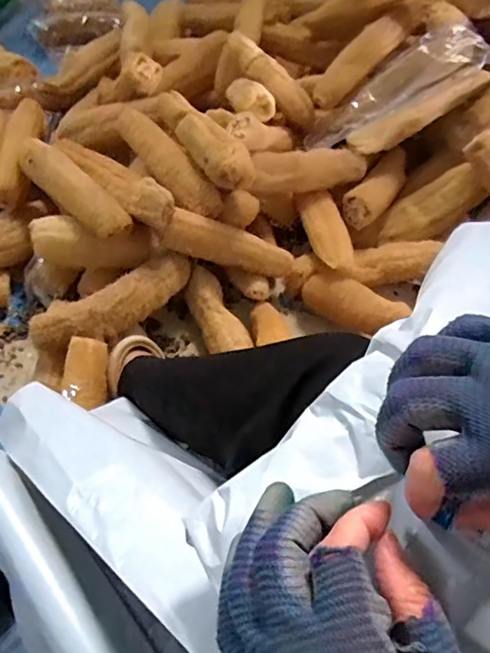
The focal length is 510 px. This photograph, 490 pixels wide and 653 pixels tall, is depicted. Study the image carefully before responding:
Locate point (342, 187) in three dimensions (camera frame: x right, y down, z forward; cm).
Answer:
(17.8, -25.2, 93.4)

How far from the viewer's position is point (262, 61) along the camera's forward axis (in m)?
0.999

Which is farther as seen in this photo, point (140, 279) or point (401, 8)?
point (401, 8)

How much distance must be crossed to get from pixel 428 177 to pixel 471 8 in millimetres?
316

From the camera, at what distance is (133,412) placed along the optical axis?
61.9 centimetres

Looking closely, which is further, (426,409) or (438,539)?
(438,539)

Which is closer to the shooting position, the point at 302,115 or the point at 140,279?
the point at 140,279

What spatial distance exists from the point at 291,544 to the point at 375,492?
7.0cm

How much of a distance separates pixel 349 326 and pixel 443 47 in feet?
1.682

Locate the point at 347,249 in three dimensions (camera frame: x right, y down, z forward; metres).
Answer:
(0.173, -0.130, 0.865)

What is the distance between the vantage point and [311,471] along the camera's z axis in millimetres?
275

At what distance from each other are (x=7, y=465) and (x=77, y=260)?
405 millimetres

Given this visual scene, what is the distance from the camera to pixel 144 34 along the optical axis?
3.749 feet

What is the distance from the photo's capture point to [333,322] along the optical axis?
846 mm

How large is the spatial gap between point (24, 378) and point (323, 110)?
0.742 m

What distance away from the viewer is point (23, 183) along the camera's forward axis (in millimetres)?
843

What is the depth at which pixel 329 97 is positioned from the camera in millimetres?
985

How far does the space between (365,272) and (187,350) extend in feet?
1.108

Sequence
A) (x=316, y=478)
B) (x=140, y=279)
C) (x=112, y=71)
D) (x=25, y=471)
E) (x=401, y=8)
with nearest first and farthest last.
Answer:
1. (x=316, y=478)
2. (x=25, y=471)
3. (x=140, y=279)
4. (x=401, y=8)
5. (x=112, y=71)

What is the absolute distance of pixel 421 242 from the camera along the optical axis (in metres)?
0.907

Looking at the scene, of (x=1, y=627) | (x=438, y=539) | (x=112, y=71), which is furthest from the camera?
(x=112, y=71)

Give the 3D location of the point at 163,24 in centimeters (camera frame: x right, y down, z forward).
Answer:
(-21.3, -79.5, 134.9)

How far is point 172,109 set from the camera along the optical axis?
0.851 meters
